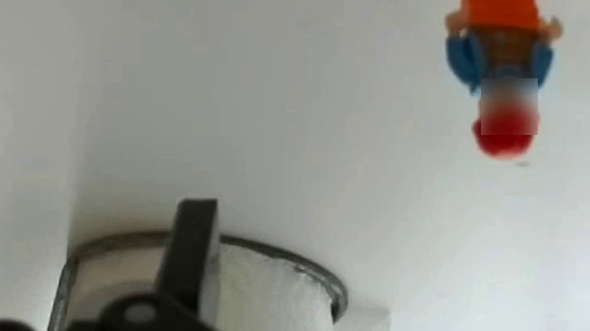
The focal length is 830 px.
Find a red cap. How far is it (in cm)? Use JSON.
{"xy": [504, 129], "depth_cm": 17.1}
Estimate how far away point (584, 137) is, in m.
0.26
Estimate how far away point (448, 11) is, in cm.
20.6
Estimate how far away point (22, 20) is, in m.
0.22
